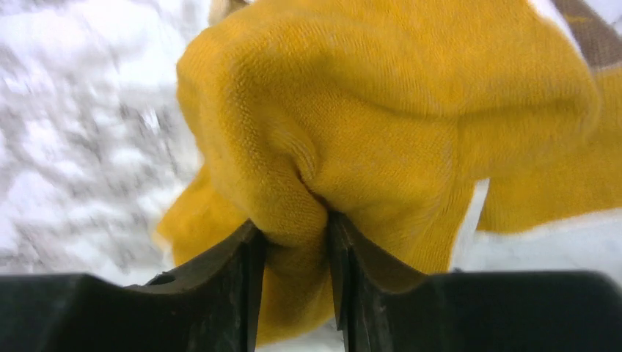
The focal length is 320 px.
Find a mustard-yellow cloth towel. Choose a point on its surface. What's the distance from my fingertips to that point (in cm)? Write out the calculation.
Where the fingertips would meet: pixel (298, 217), depth: about 14.9 cm
Mustard-yellow cloth towel: pixel (364, 103), depth: about 12.3 cm
Ahead = object depth - fingertip depth = 12.3 - 14.9 = -2.6 cm
Right of the fingertips: about 2.6 cm
Down from the fingertips: about -4.7 cm
Distance = sqrt(ahead^2 + right^2 + down^2) = sqrt((-2.6)^2 + 2.6^2 + (-4.7)^2) = 6.0 cm
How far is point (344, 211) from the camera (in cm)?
13.5
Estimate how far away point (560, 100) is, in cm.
12.5
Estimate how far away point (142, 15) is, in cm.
16.7
